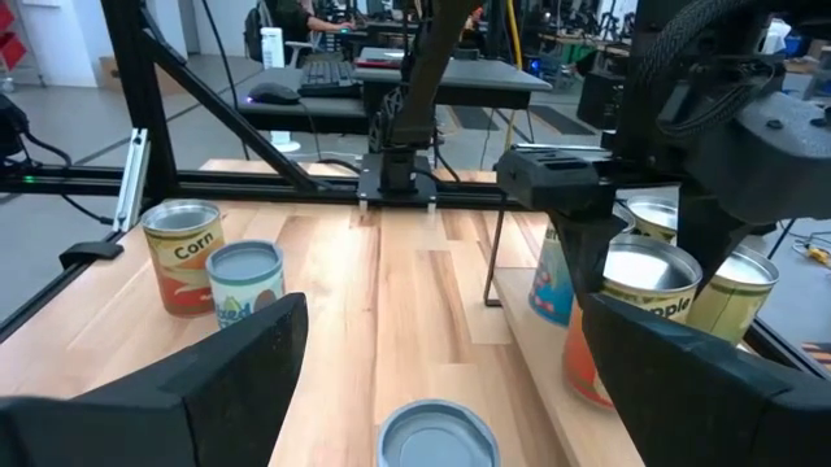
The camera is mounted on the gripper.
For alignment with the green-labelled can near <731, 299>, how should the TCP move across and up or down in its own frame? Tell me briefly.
Shift 203 mm right and 83 mm down.
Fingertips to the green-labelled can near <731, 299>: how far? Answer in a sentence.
From the fingertips, the distance to the green-labelled can near <731, 299> comes to 266 mm.
